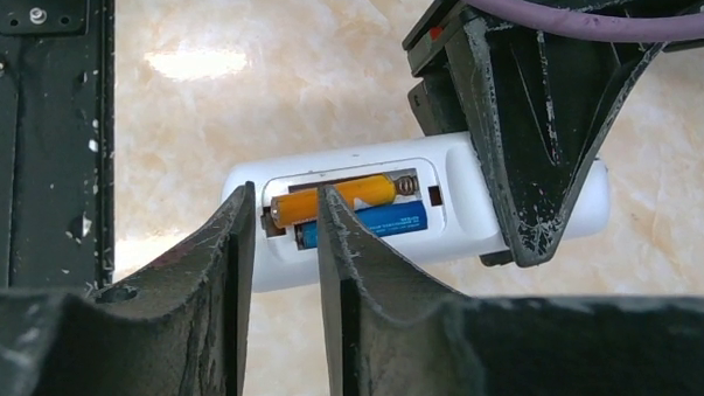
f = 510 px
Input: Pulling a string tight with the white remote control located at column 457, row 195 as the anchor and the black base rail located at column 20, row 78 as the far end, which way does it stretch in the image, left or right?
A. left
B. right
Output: A.
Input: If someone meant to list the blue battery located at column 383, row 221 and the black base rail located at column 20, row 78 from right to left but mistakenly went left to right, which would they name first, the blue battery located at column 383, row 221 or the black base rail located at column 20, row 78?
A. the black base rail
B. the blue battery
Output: A.
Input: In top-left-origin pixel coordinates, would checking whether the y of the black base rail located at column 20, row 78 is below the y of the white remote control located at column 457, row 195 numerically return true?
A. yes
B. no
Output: A.
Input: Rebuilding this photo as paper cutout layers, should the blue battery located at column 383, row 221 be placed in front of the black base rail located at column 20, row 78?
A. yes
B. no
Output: A.
